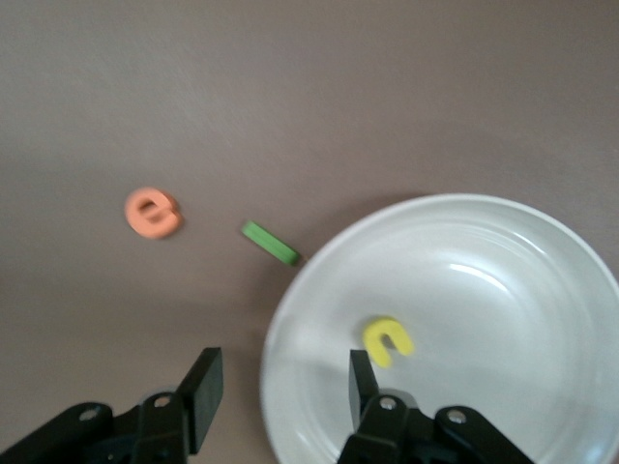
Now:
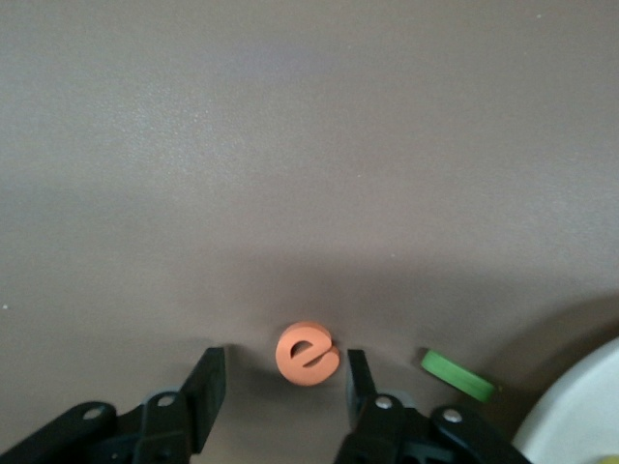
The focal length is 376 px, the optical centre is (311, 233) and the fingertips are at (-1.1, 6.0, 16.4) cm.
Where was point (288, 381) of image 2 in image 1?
[137, 233]
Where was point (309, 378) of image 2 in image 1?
[155, 232]
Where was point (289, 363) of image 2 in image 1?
[138, 219]
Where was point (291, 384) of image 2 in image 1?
[140, 235]
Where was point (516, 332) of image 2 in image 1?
[322, 214]
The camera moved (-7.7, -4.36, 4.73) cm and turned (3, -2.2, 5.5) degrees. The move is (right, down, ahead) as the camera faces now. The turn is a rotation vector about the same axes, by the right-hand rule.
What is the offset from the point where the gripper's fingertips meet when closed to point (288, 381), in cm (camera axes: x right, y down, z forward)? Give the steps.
Match in image 1: (137, 233)
Lens distortion: small
With the camera's turn undone = (137, 233) rotated by (-3, 2.2, -5.5) degrees = (156, 268)
Parallax in x = 156 − 288 = -132 px
Pixels from centre = 156 − 311 = -155 px
Depth = (focal length × move right − pixels from centre × move ahead) ÷ parallax = (376 × (-7.7) − (-155) × 4.73) ÷ (-132) = (-2895.2 − (-733.15)) ÷ (-132) = -2162.05 ÷ (-132) = 16.4 cm
Right of the camera = (x − centre x) × depth ÷ focal length = (288 − 311) × 16.4 ÷ 376 = -1.0 cm
Down from the camera = (y − centre y) × depth ÷ focal length = (381 − 233) × 16.4 ÷ 376 = 6.5 cm
From the fingertips = (right, down, depth) − fingertips = (-1.0, 6.5, 16.4) − (-1.1, 6.0, 16.4) = (0.1, 0.5, 0.0) cm
If I closed now, would that point be between the fingertips? yes
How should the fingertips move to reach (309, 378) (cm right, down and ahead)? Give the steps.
Match in image 1: (155, 232)
Lens distortion: small
With the camera's turn undone = (155, 232) rotated by (-3, 2.2, -5.5) degrees = (173, 266)
Parallax in x = 173 − 309 = -136 px
Pixels from centre = 173 − 311 = -138 px
Depth = (focal length × move right − pixels from centre × move ahead) ÷ parallax = (376 × (-7.7) − (-138) × 4.73) ÷ (-136) = (-2895.2 − (-652.74)) ÷ (-136) = -2242.46 ÷ (-136) = 16.5 cm
Right of the camera = (x − centre x) × depth ÷ focal length = (309 − 311) × 16.5 ÷ 376 = -0.1 cm
Down from the camera = (y − centre y) × depth ÷ focal length = (378 − 233) × 16.5 ÷ 376 = 6.4 cm
From the fingertips = (right, down, depth) − fingertips = (-0.1, 6.4, 16.5) − (-1.1, 6.0, 16.4) = (1.0, 0.4, 0.1) cm
If I closed now, would that point be between the fingertips? yes
